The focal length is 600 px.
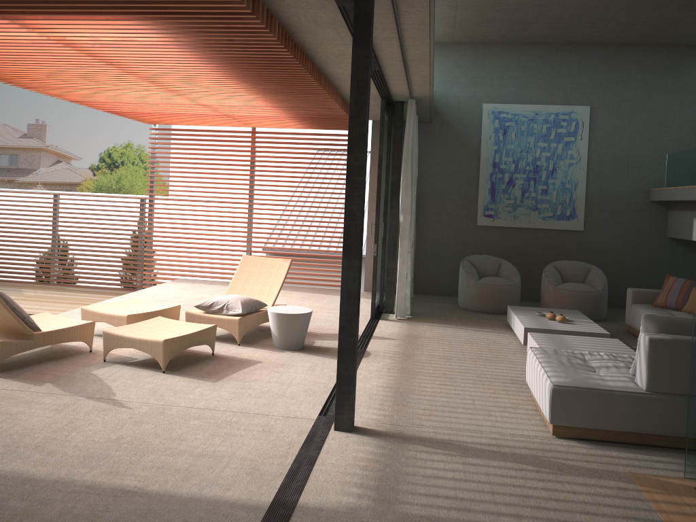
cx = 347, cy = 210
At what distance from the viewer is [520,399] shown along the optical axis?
15.9ft

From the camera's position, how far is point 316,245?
34.8 ft

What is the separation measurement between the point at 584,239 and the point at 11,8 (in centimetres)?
869

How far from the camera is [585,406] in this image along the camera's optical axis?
3.99m

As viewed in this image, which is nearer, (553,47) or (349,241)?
(349,241)

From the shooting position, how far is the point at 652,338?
395cm

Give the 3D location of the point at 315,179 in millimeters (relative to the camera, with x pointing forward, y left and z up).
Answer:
(17108, 939, 878)

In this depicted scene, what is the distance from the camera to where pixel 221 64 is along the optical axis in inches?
221

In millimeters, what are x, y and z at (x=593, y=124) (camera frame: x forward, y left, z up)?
(9885, -4044, 1413)

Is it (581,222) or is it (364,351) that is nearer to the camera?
(364,351)

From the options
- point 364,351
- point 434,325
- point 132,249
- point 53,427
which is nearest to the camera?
point 53,427

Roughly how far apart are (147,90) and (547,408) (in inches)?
227

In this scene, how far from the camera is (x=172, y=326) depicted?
5778mm

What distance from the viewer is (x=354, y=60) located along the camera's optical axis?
3.97 metres

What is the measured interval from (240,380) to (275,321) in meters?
1.10

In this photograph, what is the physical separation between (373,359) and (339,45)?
3.01 meters

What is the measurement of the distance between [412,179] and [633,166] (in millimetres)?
4057

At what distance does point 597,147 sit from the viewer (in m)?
9.88

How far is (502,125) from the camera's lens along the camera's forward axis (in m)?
10.1

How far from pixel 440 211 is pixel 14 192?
7.98 metres

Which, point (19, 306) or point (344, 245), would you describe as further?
point (19, 306)

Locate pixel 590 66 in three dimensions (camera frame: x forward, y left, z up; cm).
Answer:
(988, -400, 236)

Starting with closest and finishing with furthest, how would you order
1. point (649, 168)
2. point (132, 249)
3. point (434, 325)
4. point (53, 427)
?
point (53, 427) → point (434, 325) → point (649, 168) → point (132, 249)
